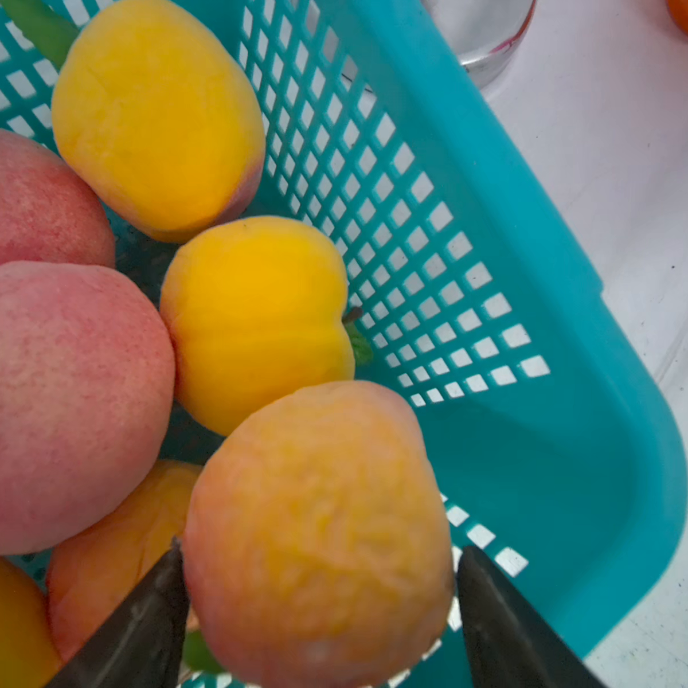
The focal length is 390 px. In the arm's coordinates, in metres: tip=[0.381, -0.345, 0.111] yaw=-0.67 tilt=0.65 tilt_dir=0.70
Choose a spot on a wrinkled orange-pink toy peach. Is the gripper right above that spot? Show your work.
Wrinkled orange-pink toy peach: at (316, 518)
Going straight down, the gripper lands at: (312, 563)
Offset right in the picture ≈ -0.003 m
Offset up in the picture ≈ 0.017 m
Picture right, in the arm's axes = (cos(yaw), sin(yaw)) = (cos(-0.67), sin(-0.67)) = (0.784, -0.621)
Picture up, in the arm's axes = (-sin(yaw), cos(yaw)) = (0.621, 0.784)
Move = offset right · picture right + offset up · picture up = -0.003 · (0.784, -0.621) + 0.017 · (0.621, 0.784) = (0.008, 0.015) m
Target = tip + move = (0.381, -0.345) + (0.008, 0.015) = (0.389, -0.330) m
Length of the move = √(0.008² + 0.015²) = 0.017 m
Lined up (within 0.02 m)? 0.017 < 0.02, so yes
